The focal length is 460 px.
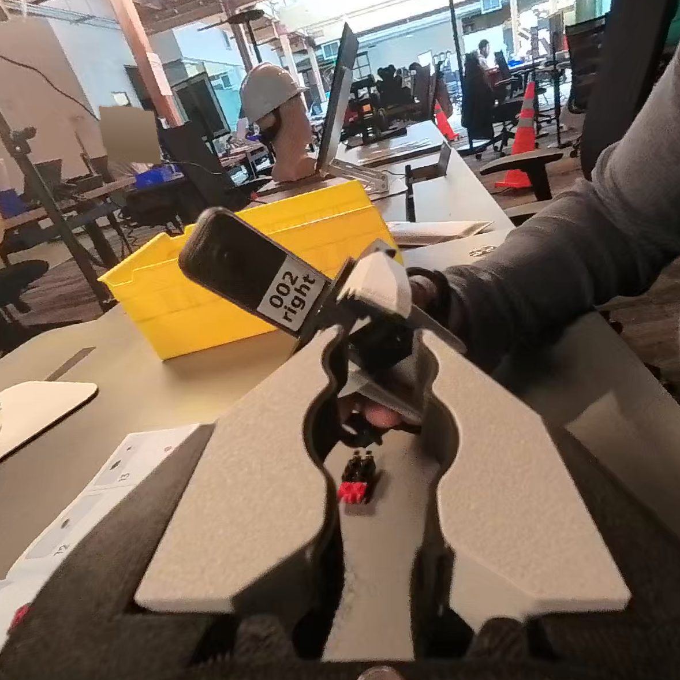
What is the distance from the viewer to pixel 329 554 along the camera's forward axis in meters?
0.067

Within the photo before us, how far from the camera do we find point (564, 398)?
283 mm

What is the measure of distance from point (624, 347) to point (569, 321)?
0.183 feet

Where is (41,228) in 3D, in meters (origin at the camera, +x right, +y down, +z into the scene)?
(-1.406, -0.509, 2.454)

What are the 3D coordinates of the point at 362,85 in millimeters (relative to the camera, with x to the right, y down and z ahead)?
(163, -1560, 3060)

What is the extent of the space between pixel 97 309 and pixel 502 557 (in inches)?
163.33

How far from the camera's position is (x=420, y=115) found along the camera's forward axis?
364.6 centimetres

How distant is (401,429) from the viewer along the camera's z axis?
0.946ft

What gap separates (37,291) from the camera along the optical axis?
4656 mm

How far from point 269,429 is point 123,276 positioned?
0.485 meters

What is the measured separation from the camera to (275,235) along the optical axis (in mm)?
472

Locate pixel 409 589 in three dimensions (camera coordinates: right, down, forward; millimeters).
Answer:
(32, 113, 197)

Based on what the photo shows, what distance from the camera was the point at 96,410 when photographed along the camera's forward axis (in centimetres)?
46.8

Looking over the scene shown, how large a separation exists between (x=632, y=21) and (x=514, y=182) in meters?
2.323

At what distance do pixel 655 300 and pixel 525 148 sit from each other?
7.659ft

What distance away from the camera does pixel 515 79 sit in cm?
446.6

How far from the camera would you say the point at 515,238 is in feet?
1.185
